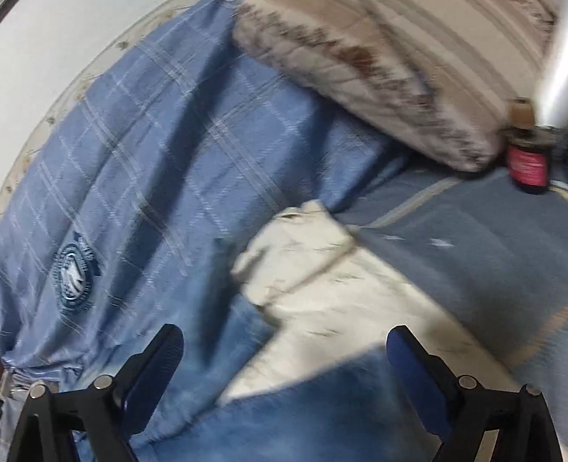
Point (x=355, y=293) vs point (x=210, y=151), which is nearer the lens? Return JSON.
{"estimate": "point (x=355, y=293)"}

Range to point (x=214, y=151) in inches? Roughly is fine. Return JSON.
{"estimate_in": 14}

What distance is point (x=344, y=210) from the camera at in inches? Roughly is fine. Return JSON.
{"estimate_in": 14}

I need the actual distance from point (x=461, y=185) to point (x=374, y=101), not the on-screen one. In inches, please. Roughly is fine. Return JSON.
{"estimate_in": 5}

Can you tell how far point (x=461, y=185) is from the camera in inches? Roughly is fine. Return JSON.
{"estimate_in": 9}

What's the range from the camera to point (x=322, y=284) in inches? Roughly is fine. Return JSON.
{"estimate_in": 9}

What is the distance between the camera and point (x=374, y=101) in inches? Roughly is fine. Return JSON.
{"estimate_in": 8}

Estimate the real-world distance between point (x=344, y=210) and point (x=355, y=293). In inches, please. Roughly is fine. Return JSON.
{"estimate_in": 7}

